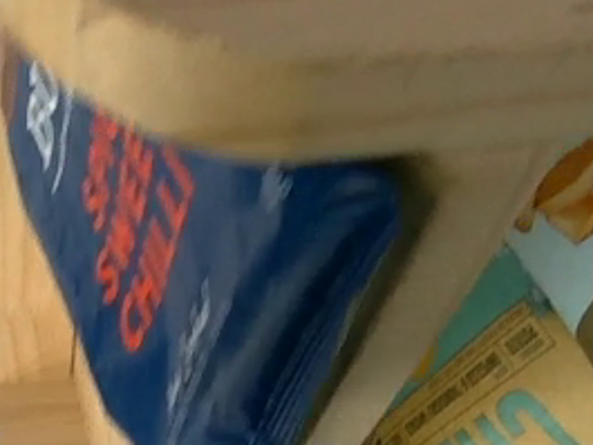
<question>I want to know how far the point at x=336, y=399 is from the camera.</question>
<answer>Roughly 6.2 in from the viewpoint.</answer>
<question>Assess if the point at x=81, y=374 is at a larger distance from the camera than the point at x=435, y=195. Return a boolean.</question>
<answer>true</answer>
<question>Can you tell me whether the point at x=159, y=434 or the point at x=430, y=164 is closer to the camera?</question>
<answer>The point at x=430, y=164, I think.</answer>
